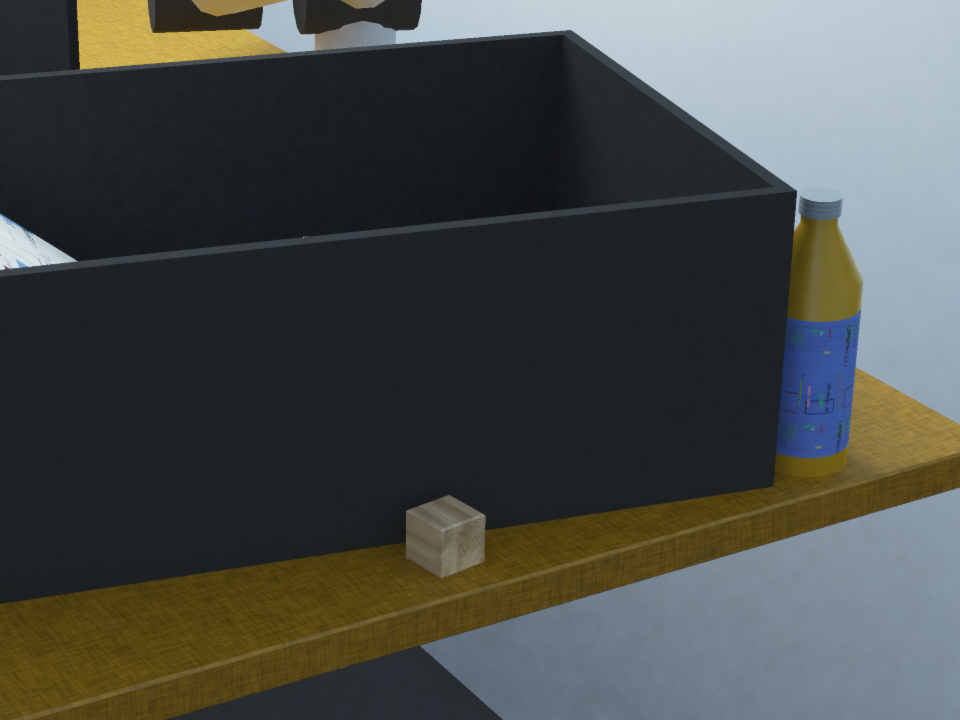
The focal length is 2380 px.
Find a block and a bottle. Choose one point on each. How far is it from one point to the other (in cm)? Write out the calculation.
Block: at (445, 536), depth ≈ 152.2 cm
Bottle: at (819, 341), depth ≈ 163.9 cm
Difference across the image ≈ 28.6 cm
Depth difference = 163.9 - 152.2 = 11.7 cm
Distance = sqrt(difference across the image^2 + depth difference^2) = sqrt(28.6^2 + 11.7^2) = 30.9 cm
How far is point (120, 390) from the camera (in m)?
1.46
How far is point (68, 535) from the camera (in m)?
1.49
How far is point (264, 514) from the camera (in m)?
1.53
